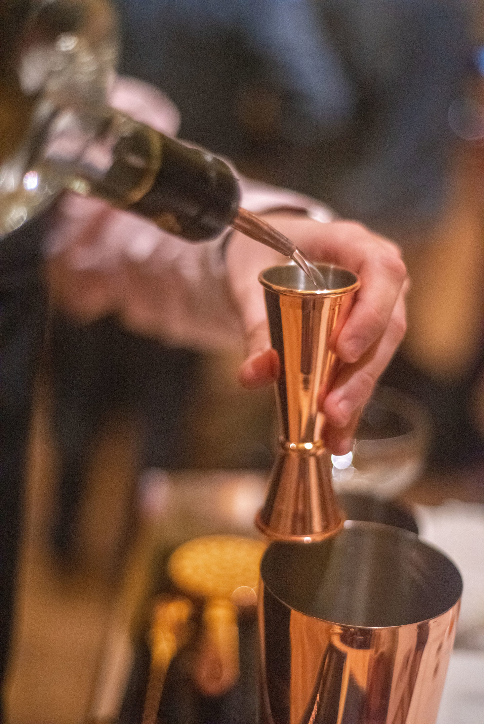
Input: Estimate the actual length of the copper jigger @ x=299, y=399. Measure in millimeters. Roughly is fine. Reply in plain English.
Output: Somewhere around 115 mm.
Input: Work out how far the copper jigger @ x=299, y=399 is from the camera's viewpoint. Measure in millimeters. Roughly is fine. Reply in plain English.
Output: I'd say 427 mm.
